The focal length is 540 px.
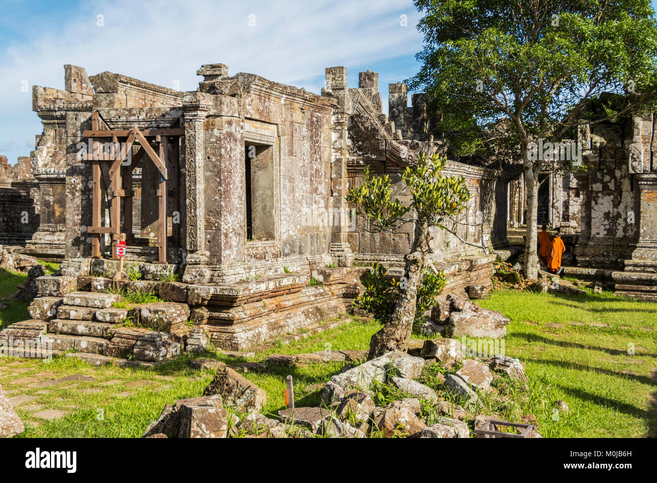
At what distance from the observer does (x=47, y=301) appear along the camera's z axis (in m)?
8.45

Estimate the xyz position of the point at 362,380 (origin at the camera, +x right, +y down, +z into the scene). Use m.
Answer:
(0.32, 1.33, 5.15)

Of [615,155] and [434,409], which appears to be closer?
[434,409]

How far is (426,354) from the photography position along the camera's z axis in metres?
6.17

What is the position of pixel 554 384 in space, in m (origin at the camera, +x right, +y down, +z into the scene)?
(2.63, 1.66, 6.27)

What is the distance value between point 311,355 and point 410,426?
2.99m

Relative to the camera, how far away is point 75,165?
8977 mm

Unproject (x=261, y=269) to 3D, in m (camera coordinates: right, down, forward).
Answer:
(-1.13, 0.46, 9.05)

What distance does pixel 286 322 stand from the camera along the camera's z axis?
28.8 feet

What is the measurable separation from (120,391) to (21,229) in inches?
683

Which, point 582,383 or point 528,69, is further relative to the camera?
point 528,69

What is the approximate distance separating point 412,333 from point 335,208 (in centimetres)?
332

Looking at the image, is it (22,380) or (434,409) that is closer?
(434,409)

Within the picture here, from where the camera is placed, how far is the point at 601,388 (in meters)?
6.28

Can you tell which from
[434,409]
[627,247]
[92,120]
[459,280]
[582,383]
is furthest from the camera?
[627,247]

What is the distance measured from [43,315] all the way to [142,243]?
200cm

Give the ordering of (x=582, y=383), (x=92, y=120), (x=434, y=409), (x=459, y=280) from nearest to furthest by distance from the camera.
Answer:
(x=434, y=409) → (x=582, y=383) → (x=92, y=120) → (x=459, y=280)

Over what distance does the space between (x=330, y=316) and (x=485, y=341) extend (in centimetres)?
287

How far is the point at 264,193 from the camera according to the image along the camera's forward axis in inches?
378

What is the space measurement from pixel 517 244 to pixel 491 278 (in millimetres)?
4984

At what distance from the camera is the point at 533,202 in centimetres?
1393

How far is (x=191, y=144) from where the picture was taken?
8.16m
